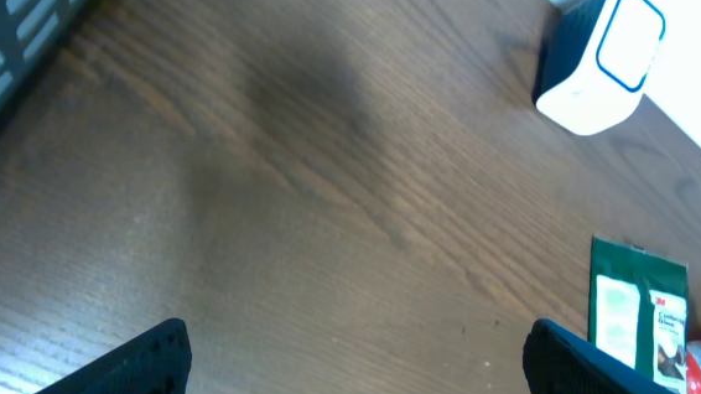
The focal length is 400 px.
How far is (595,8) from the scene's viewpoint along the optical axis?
38.3 centimetres

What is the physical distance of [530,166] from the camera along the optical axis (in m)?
0.404

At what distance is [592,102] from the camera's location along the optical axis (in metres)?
0.394

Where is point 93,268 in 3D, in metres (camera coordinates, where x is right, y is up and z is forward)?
(-0.146, -0.040, 0.228)

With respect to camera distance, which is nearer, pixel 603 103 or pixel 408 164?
pixel 408 164

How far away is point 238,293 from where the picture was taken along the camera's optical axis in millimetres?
260

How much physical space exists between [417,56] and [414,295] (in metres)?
0.209

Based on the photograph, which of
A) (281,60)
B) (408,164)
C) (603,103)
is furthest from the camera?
(603,103)

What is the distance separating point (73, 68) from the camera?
0.784ft

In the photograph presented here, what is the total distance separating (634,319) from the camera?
1.359 feet

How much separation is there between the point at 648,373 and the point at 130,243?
0.485m

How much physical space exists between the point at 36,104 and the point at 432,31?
311 mm

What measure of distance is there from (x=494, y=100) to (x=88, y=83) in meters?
0.339

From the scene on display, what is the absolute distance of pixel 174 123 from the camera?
25.9cm

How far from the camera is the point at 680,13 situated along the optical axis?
42.4 cm

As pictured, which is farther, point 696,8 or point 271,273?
point 696,8

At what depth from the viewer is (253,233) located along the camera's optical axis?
27.0 cm

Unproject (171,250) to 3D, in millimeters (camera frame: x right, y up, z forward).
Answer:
(-110, -33, 247)

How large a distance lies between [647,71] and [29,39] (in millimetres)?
489

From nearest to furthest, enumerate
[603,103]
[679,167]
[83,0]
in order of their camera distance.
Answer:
[83,0] → [603,103] → [679,167]

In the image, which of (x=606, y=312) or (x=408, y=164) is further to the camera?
(x=606, y=312)

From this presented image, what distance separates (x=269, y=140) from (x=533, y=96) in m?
0.294

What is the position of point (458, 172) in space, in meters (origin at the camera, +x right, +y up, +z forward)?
(0.097, 0.022, 0.360)
